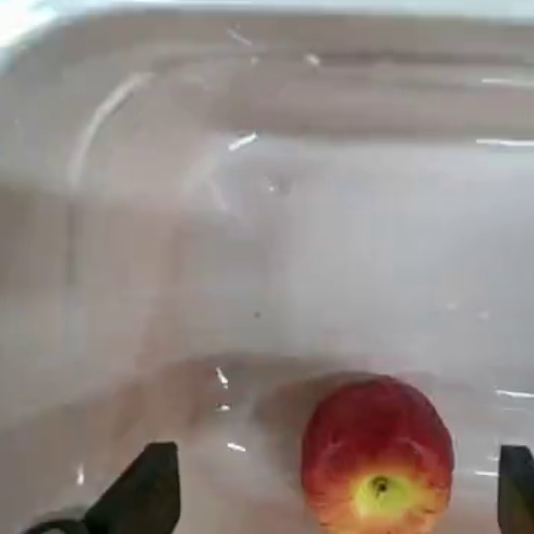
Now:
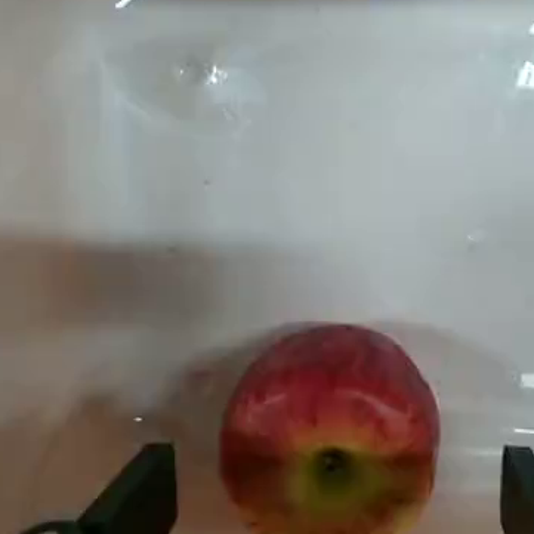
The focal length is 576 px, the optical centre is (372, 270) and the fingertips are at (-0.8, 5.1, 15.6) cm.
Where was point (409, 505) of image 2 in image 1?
[434, 513]
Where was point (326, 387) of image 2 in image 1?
[383, 434]
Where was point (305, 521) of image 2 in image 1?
[363, 524]
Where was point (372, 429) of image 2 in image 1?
[413, 464]
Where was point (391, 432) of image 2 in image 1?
[426, 466]
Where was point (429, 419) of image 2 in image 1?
[449, 453]
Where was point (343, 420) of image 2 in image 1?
[394, 457]
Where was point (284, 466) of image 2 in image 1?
[351, 486]
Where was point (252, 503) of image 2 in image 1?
[325, 510]
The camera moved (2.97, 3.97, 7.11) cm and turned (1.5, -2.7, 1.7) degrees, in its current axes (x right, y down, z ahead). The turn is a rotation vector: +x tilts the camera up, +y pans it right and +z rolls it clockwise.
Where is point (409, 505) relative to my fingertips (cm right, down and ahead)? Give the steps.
Same point in image 1: (434, 513)
Lens distortion: small
Without the rotation = (434, 513) rotated by (-1.5, 2.7, -1.7) degrees = (470, 530)
Parallax in x = 470 − 409 = 61 px
Pixels from centre = 470 − 372 = 98 px
Depth = (focal length × move right − pixels from centre × move ahead) ÷ parallax = (576 × 2.97 − 98 × 7.11) ÷ 61 = (1710.72 − 696.78) ÷ 61 = 1013.94 ÷ 61 = 16.6 cm
Right of the camera = (x − centre x) × depth ÷ focal length = (409 − 372) × 16.6 ÷ 576 = 1.1 cm
Down from the camera = (y − centre y) × depth ÷ focal length = (505 − 270) × 16.6 ÷ 576 = 6.8 cm
From the fingertips = (right, down, depth) − fingertips = (1.1, 6.8, 16.6) − (-0.8, 5.1, 15.6) = (1.9, 1.7, 1.0) cm
Is that point where the fingertips would close? no
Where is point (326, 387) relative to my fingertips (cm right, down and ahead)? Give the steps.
Same point in image 1: (383, 434)
Lens distortion: small
Without the rotation = (383, 434) rotated by (-1.5, 2.7, -1.7) degrees = (416, 450)
Parallax in x = 416 − 326 = 90 px
Pixels from centre = 416 − 372 = 44 px
Depth = (focal length × move right − pixels from centre × move ahead) ÷ parallax = (576 × 2.97 − 44 × 7.11) ÷ 90 = (1710.72 − 312.84) ÷ 90 = 1397.88 ÷ 90 = 15.5 cm
Right of the camera = (x − centre x) × depth ÷ focal length = (326 − 372) × 15.5 ÷ 576 = -1.2 cm
Down from the camera = (y − centre y) × depth ÷ focal length = (387 − 270) × 15.5 ÷ 576 = 3.1 cm
From the fingertips = (right, down, depth) − fingertips = (-1.2, 3.1, 15.5) − (-0.8, 5.1, 15.6) = (-0.4, -2.0, -0.1) cm
Is that point where the fingertips would close? no
